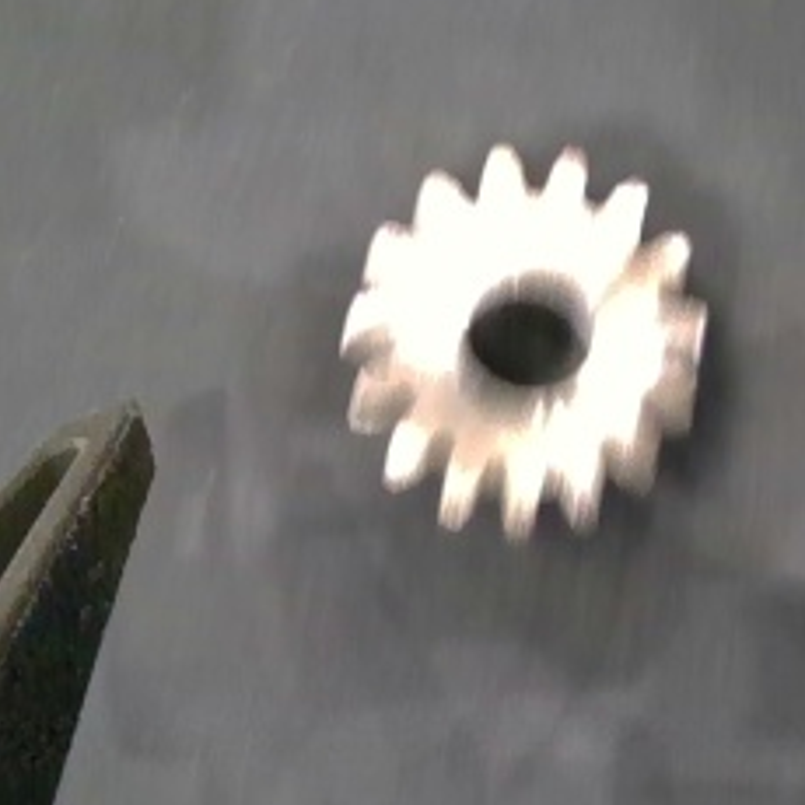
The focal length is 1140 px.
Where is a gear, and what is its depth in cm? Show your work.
Location: (491, 376)
Endpoints: (346, 315), (696, 367)
Size in pixels = √((696 − 346)² + (367 − 315)²) = 354 px
Real size ≈ 4.3 cm
Distance from the camera = focal length × real size ÷ size in pixels = 1140 × 4.3 ÷ 354 = 13.8 cm
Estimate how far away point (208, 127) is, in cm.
15.0
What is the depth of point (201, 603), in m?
0.161
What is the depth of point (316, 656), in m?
0.164
